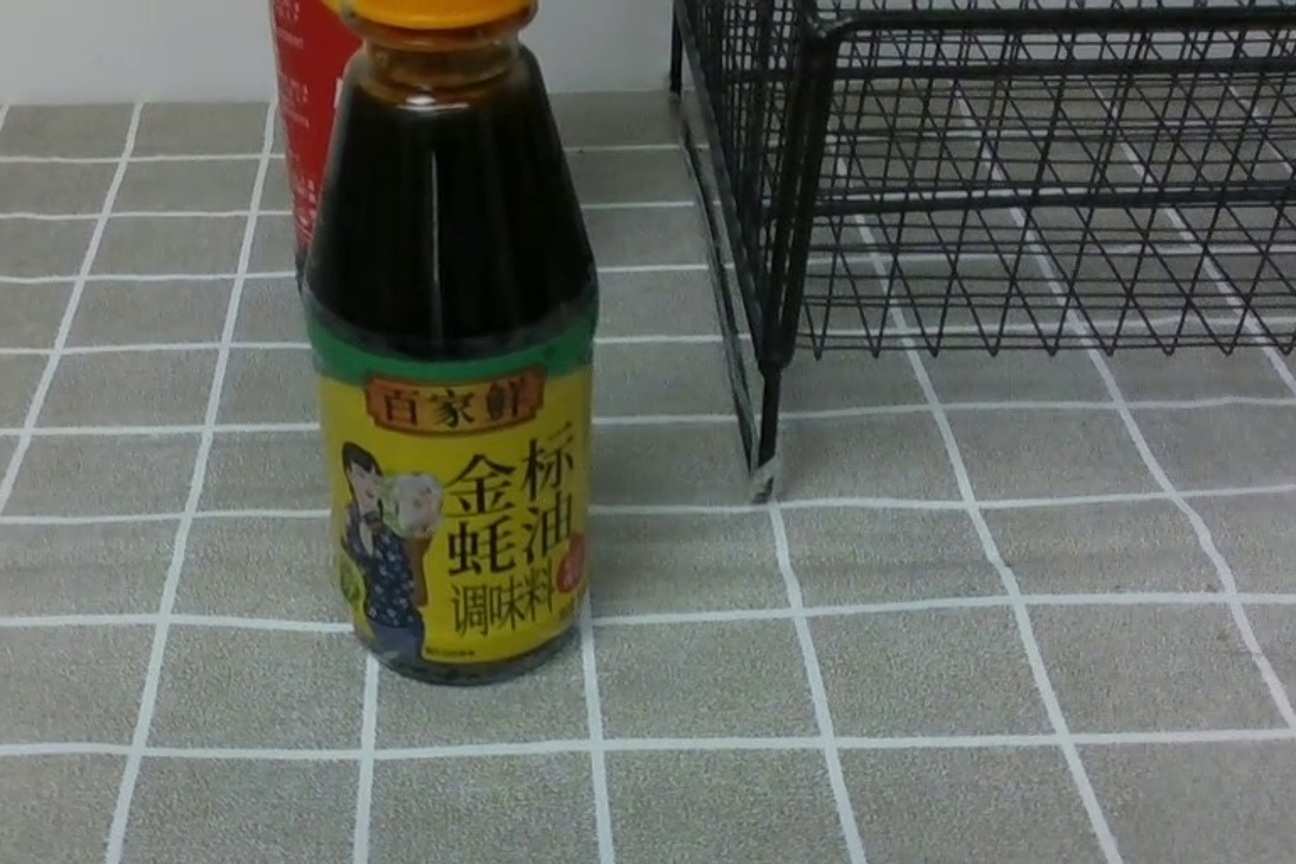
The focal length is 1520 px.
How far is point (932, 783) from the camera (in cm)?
31.3
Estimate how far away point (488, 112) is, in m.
0.260
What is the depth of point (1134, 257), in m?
0.467
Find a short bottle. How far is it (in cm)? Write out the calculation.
Position in the image: (451, 267)
Edge pixels: (311, 341), (593, 341)
Apparent size = 593 - 311 = 282 px
Physical size ≈ 5.4 cm
Depth = focal length × physical size / apparent size = 1520 × 5.4 / 282 = 29.1 cm
